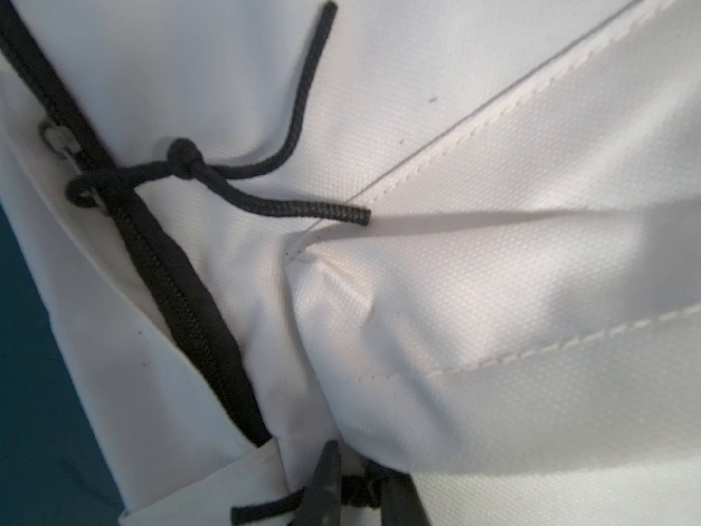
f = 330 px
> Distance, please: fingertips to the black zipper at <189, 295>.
About 62 mm.
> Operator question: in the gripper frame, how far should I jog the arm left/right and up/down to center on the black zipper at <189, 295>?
49 mm left, then 35 mm up.
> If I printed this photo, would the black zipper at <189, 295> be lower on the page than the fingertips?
No.
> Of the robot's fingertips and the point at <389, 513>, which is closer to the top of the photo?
The robot's fingertips.
